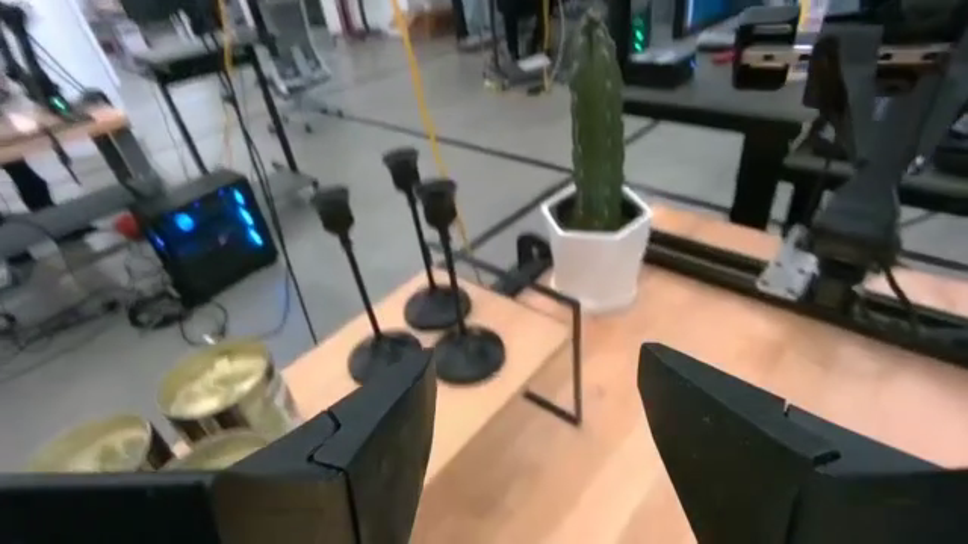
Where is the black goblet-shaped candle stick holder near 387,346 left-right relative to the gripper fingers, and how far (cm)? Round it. Best guess: 10 cm left.
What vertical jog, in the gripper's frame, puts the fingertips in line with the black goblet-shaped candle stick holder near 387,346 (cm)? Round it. Move the gripper 15 cm down.
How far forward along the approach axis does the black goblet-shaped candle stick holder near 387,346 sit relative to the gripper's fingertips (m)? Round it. 0.30 m.
